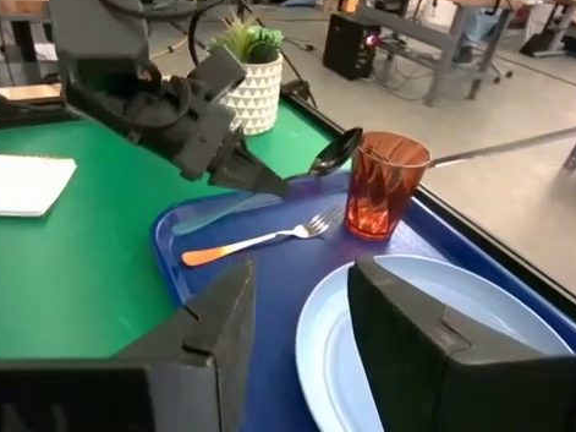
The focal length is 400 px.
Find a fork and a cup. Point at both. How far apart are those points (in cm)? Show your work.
Fork: pixel (317, 225), depth ≈ 51.2 cm
Cup: pixel (379, 160), depth ≈ 44.0 cm
Gap in the image plane ≈ 9.6 cm
Depth gap = 51.2 − 44.0 = 7.2 cm
Straight-line distance = √(gap in the image plane² + depth gap²) = √(9.6² + 7.2²) = 12.0 cm
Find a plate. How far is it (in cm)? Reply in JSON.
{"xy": [339, 397], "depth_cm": 32.8}
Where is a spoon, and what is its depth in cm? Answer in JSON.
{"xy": [333, 156], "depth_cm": 39.1}
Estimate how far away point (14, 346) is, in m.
0.34
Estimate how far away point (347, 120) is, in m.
2.85
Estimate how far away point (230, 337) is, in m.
0.07
